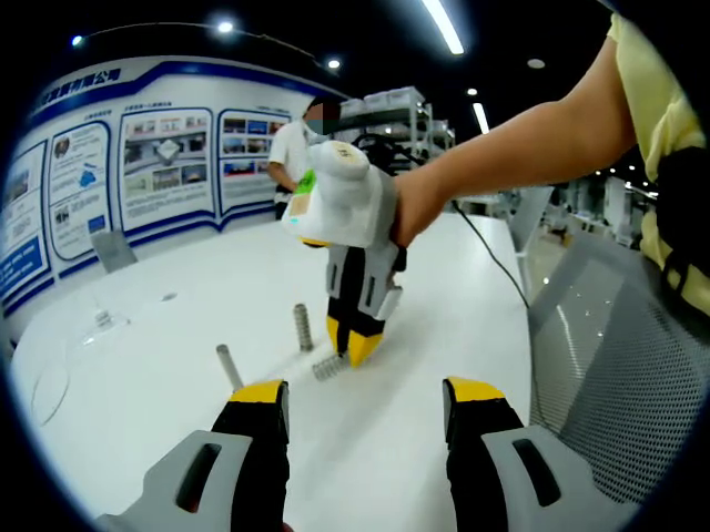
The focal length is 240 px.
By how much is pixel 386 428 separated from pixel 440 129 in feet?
12.065

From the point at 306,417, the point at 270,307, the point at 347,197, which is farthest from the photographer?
the point at 270,307

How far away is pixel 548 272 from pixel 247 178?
372.7 centimetres

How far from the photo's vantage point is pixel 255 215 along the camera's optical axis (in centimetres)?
222.9

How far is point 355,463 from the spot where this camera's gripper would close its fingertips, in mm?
82

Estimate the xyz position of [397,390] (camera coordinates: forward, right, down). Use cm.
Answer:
(19.8, 3.4, 11.1)

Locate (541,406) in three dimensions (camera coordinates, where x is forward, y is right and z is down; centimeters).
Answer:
(16.3, 19.2, 14.3)

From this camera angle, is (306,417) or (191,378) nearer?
(306,417)

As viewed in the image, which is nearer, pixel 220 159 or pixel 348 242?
pixel 348 242

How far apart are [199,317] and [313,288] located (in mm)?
209

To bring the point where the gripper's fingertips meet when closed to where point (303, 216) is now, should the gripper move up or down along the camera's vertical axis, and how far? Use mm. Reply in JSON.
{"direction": "up", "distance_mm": 97}

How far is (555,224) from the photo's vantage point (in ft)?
12.648

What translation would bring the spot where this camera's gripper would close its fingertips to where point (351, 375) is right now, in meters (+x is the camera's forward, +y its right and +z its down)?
(0.104, -0.014, 0.045)

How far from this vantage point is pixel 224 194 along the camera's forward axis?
1.872 meters

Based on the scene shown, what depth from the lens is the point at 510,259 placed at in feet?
1.816

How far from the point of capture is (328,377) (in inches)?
8.54

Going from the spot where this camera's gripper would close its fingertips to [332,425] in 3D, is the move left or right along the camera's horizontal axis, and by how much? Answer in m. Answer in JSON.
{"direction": "left", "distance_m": 0.027}

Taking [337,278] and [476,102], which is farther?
[476,102]

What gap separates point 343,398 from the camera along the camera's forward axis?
0.191 meters

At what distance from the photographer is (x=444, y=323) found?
0.300m

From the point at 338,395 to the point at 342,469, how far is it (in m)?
0.077

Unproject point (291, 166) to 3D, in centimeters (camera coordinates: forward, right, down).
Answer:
(132.6, -44.1, -66.3)

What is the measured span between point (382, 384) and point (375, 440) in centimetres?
6.4

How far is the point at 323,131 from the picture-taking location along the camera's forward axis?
4.294ft

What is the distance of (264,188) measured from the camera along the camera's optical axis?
224.1cm

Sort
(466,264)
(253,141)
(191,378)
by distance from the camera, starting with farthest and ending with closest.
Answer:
(253,141)
(466,264)
(191,378)

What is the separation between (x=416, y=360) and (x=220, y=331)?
260 mm
